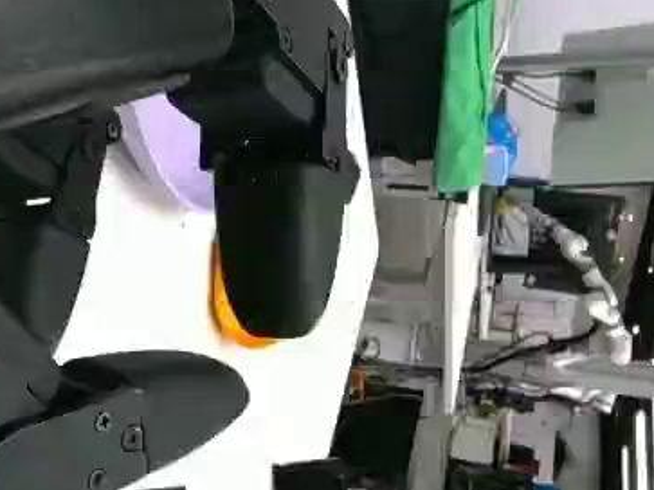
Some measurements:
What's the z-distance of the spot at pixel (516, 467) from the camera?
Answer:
About 17.8 feet
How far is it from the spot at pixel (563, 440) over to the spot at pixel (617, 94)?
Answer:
About 14.0 feet
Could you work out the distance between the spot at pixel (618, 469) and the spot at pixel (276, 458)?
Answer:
About 17.2 feet
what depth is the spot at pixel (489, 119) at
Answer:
About 5.4 feet
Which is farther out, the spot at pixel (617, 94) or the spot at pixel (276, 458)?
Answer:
The spot at pixel (617, 94)
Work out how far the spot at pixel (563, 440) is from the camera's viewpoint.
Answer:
About 17.7 feet
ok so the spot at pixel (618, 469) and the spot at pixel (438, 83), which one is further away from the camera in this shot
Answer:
The spot at pixel (618, 469)
